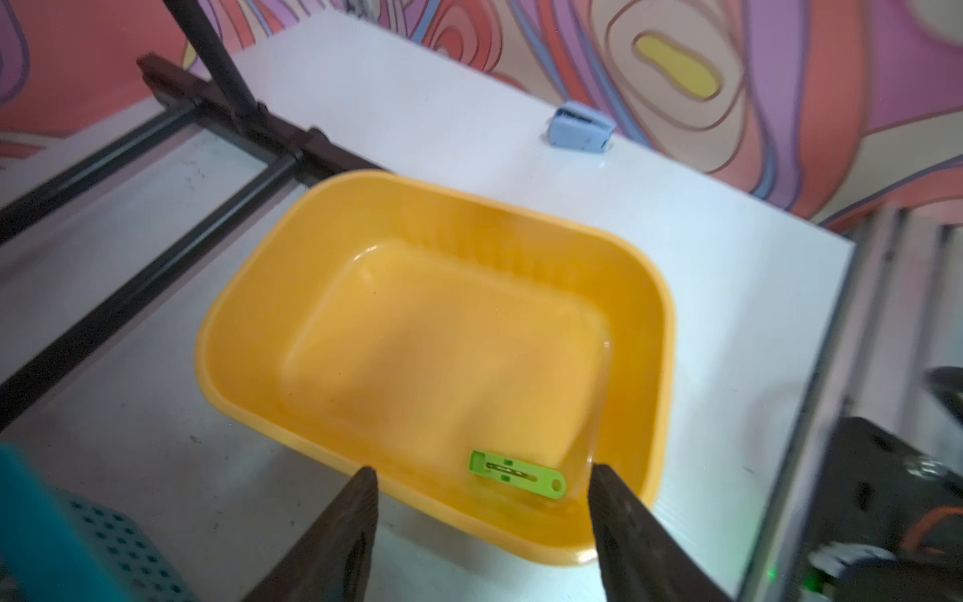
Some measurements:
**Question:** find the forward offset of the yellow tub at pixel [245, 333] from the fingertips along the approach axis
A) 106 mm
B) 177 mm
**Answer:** A

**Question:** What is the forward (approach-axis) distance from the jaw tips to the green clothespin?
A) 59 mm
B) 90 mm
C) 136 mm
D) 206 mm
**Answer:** A

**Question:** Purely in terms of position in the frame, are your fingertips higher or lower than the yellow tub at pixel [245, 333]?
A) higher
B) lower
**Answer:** B

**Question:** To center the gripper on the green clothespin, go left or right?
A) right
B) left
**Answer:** A

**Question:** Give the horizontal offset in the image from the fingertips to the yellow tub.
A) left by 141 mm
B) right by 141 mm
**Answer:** A

